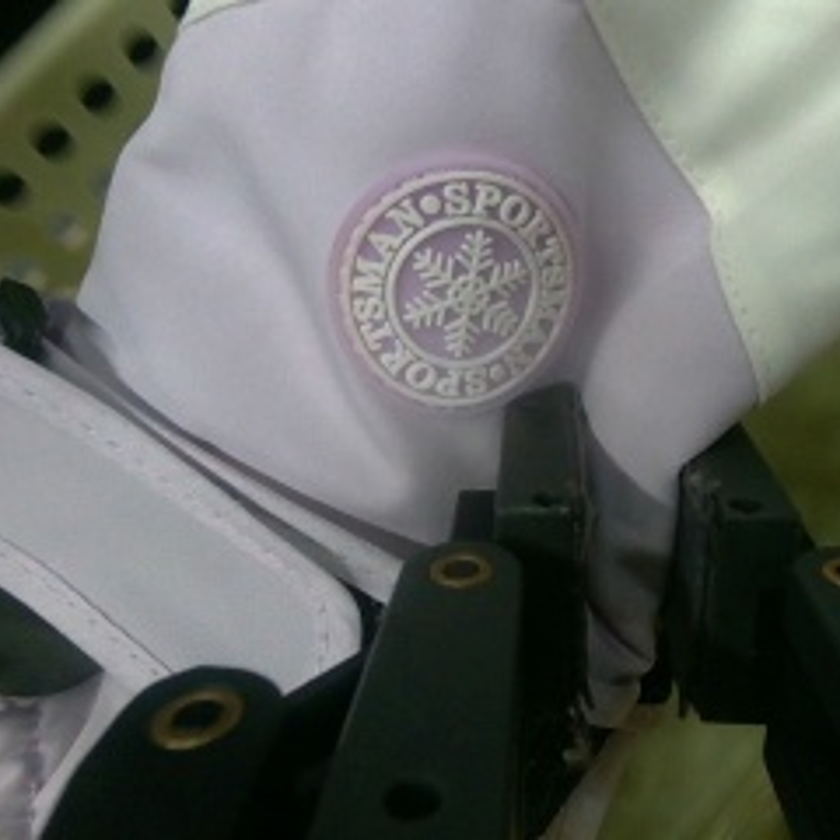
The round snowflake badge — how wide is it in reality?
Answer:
1.1 in
